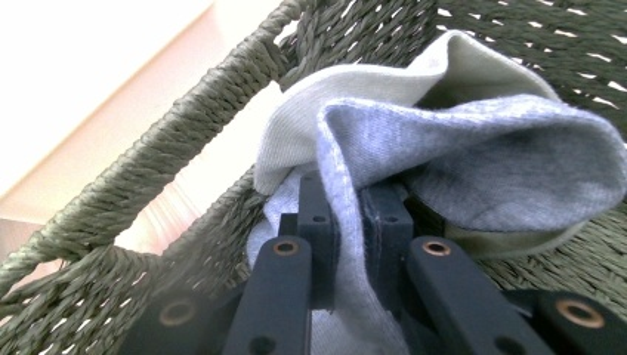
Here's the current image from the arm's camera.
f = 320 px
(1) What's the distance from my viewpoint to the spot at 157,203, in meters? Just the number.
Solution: 0.228
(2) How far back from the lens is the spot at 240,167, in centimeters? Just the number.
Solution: 22.0
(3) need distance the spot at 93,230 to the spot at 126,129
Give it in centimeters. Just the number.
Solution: 11.4
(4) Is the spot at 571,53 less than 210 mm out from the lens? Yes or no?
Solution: Yes
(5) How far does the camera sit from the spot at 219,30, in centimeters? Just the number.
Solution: 19.0
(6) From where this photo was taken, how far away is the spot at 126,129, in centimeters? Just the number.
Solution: 18.9
